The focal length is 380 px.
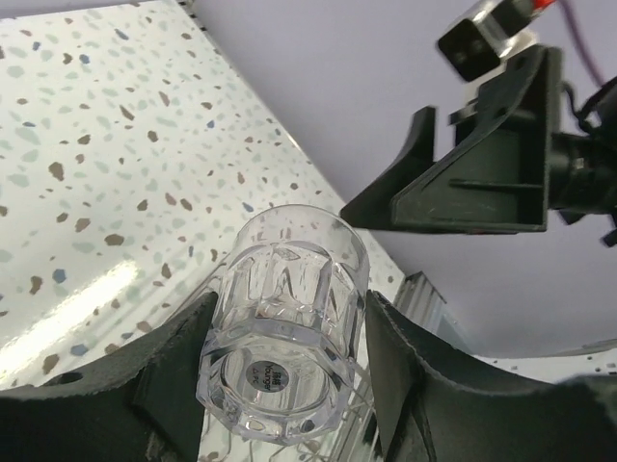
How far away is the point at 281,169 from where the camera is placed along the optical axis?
0.69m

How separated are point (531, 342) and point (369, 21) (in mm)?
726

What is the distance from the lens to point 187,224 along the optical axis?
51.8 cm

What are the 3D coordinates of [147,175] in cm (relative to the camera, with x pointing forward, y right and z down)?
(50.8, -22.7, -7.9)

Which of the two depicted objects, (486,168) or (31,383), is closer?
(486,168)

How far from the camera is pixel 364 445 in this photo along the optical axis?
1.836 ft

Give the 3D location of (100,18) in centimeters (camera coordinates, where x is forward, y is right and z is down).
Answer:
(56.0, -32.3, -32.5)

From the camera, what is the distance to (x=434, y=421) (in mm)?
63

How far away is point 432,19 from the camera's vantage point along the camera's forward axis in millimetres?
579

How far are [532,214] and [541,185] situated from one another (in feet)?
0.05

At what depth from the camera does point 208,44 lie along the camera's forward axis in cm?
69.6

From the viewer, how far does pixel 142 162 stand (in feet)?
1.68

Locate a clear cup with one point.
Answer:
(284, 328)

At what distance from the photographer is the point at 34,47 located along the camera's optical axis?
47.5 centimetres

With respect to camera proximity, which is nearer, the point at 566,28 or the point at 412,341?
the point at 412,341

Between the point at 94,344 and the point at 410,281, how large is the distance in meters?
0.63

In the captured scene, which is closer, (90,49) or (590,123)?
(590,123)

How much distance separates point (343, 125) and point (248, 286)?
667 mm
